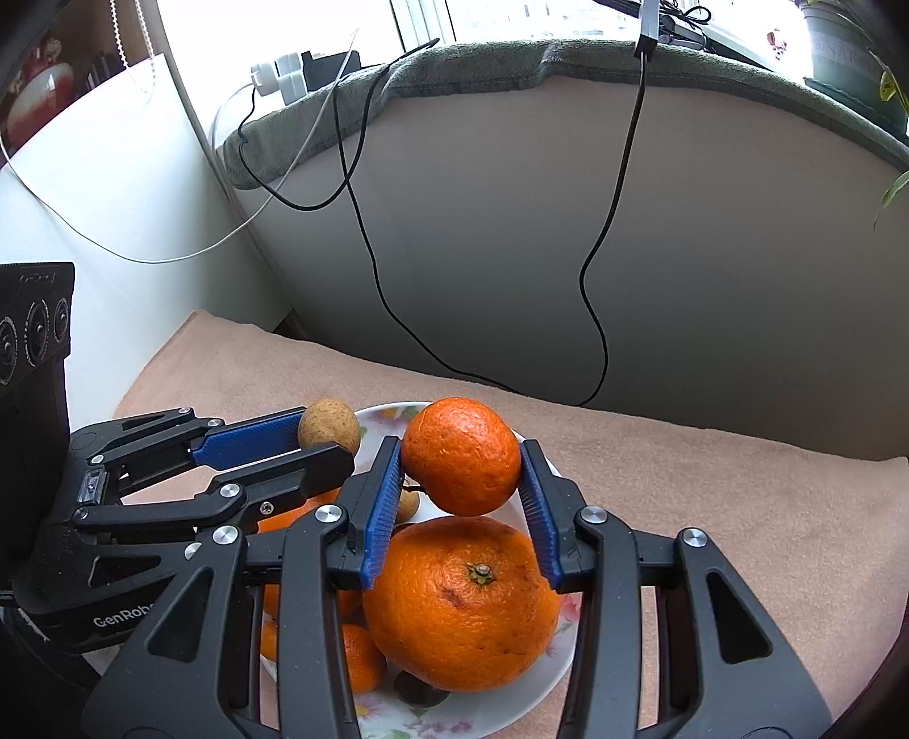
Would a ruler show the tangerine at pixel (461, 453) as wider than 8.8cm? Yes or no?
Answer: no
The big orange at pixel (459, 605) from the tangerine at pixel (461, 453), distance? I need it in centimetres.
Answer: Just about 4.7cm.
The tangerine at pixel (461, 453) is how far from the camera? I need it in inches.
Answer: Close to 3.8in.
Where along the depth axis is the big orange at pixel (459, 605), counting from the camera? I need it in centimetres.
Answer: That's 8.5cm.
